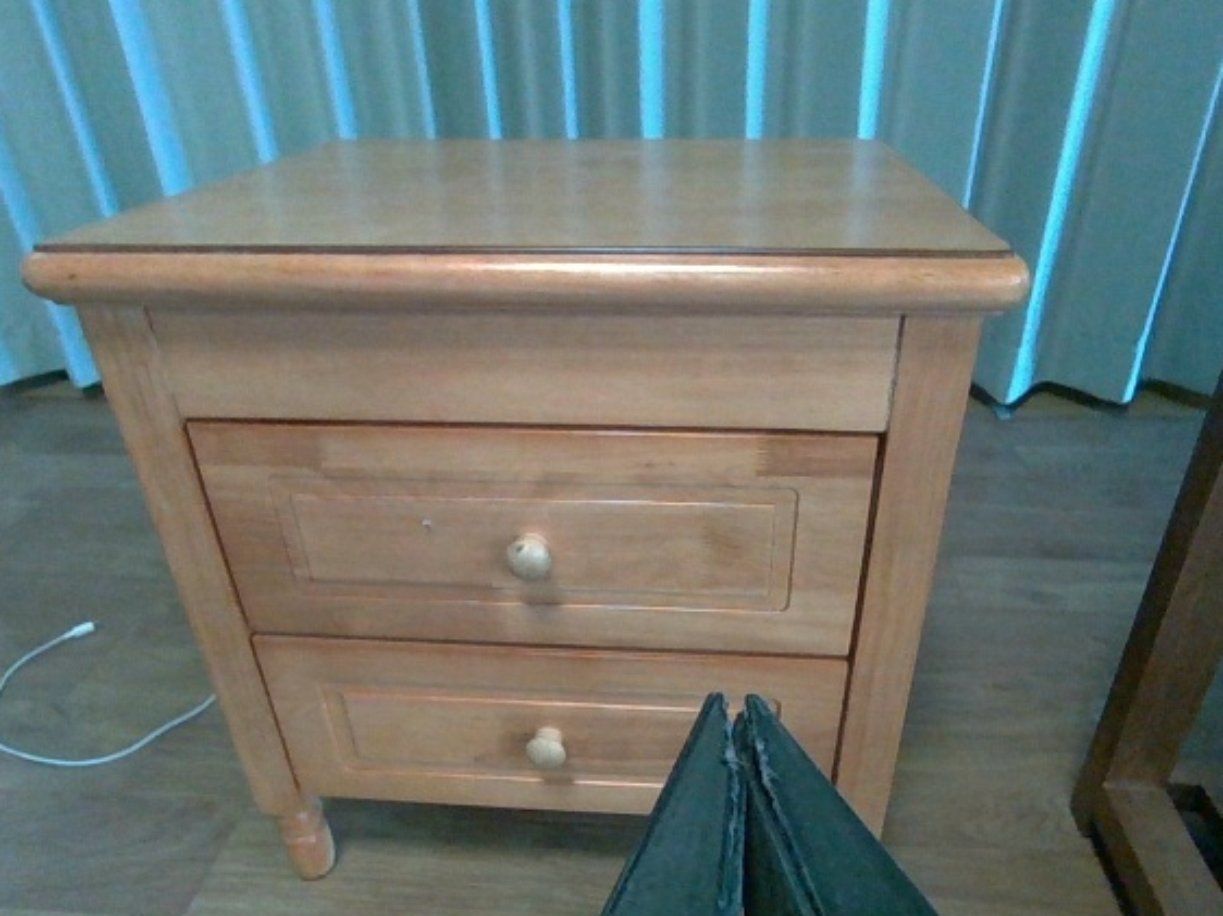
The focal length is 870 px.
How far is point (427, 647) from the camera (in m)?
0.54
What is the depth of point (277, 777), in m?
0.62
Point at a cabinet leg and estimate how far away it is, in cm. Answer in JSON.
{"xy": [307, 840], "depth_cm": 66.3}
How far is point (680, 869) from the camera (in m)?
0.07
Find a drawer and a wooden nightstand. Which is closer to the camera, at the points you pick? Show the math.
Drawer: at (386, 721), depth ~ 57.8 cm
Wooden nightstand: at (536, 444), depth ~ 46.0 cm
Compare the depths: 46.0 < 57.8
Closer to the camera: wooden nightstand
